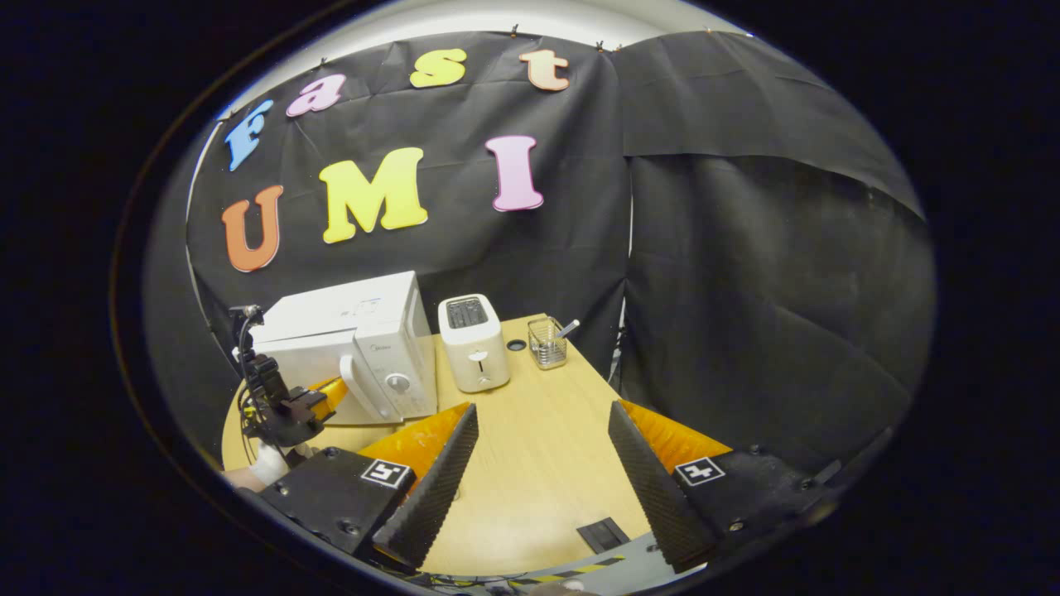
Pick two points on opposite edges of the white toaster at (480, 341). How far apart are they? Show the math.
Physical span ≈ 11.6 cm
Edge pixels: (445, 350), (502, 336)
Span in the image = √((502 - 445)² + (350 - 336)²) = 59 px
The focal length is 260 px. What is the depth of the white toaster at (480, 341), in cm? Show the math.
Distance from the camera = focal length × physical span / span in the image = 260 × 11.6 / 59 = 51.1 cm
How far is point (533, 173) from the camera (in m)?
0.766
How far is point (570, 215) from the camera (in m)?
0.862
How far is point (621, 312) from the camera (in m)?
1.093
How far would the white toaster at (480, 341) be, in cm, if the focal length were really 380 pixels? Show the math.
Distance from the camera = focal length × physical span / span in the image = 380 × 11.6 / 59 = 74.7 cm
